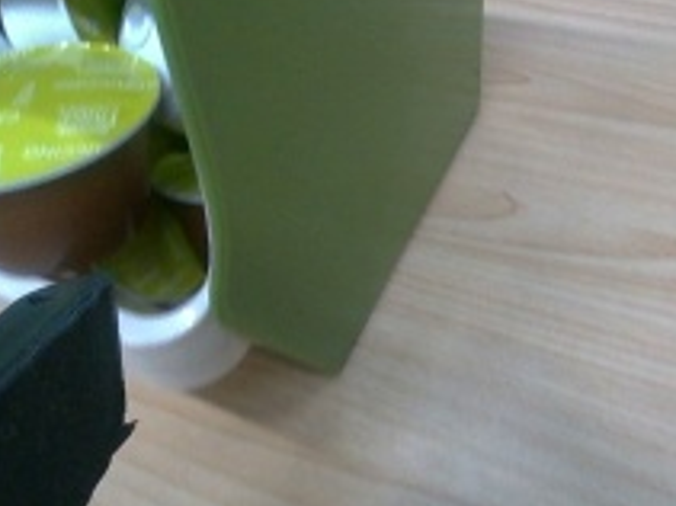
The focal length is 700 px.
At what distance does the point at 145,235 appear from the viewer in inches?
5.77

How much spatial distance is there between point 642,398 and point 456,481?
51 millimetres

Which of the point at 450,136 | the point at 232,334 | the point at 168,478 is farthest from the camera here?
the point at 450,136

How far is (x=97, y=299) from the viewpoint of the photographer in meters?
0.083

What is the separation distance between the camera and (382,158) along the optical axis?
17.4 centimetres

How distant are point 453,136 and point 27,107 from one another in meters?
0.137

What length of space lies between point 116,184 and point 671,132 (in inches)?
7.25

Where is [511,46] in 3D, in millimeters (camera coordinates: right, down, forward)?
(67, -80, 274)

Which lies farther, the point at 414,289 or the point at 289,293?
the point at 414,289

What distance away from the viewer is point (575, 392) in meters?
0.174

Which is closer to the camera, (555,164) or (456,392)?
(456,392)

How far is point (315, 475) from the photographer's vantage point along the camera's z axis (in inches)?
6.65

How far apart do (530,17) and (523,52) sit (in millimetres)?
25

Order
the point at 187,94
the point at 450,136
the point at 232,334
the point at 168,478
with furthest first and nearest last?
the point at 450,136 → the point at 168,478 → the point at 232,334 → the point at 187,94

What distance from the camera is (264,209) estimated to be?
12.5 cm

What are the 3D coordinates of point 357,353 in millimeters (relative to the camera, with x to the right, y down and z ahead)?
(5, 28, 191)

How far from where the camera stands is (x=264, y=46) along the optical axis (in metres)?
0.112

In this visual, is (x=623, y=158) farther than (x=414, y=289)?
Yes

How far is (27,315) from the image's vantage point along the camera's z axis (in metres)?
0.079

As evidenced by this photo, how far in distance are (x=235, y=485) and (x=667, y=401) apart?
0.356ft

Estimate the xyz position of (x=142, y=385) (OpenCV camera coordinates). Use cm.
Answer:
(-5.4, 3.7, 19.2)

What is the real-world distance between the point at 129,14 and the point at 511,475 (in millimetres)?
136

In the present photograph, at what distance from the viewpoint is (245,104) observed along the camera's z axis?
0.367 ft
